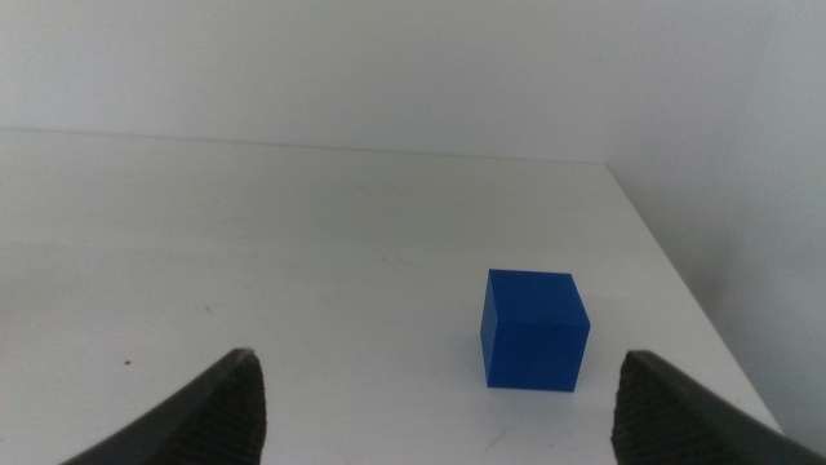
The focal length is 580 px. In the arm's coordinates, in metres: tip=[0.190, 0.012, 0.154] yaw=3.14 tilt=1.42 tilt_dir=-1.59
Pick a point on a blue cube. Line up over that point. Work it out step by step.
Blue cube: pixel (529, 328)
Where the gripper would land: below the image
Offset right in the image ≈ 0.066 m
Offset up in the image ≈ 0.164 m
Image right, in the arm's axes = (cos(yaw), sin(yaw)) = (cos(3.14), sin(3.14)) = (-1.000, 0.002)
Image up, in the arm's axes = (-sin(yaw), cos(yaw)) = (-0.002, -1.000)
Move = offset right × image right + offset up × image up = 0.066 × (-1.000, 0.002) + 0.164 × (-0.002, -1.000) = (-0.066, -0.164) m
Goal = tip + move = (0.190, 0.012) + (-0.066, -0.164) = (0.124, -0.152) m
Distance to move = √((-0.066)² + (-0.164)²) = 0.177 m
Lined up before the move (within 0.02 m)? 0.177 ≥ 0.02, so no
